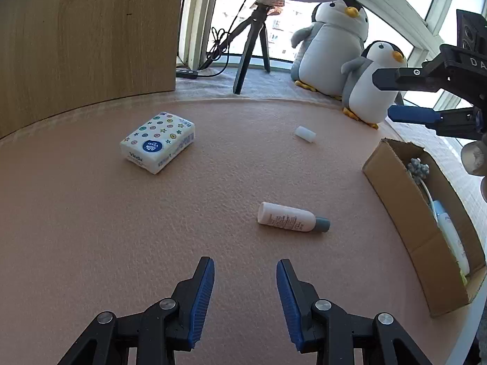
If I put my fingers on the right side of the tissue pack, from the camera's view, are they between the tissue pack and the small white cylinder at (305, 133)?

yes

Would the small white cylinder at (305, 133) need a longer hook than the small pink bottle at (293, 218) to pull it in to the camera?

yes

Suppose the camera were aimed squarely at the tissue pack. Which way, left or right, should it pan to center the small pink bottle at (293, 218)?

right

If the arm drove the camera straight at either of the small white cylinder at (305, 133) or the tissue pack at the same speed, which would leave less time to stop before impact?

the tissue pack

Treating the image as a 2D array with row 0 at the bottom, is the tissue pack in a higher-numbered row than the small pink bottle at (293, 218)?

yes

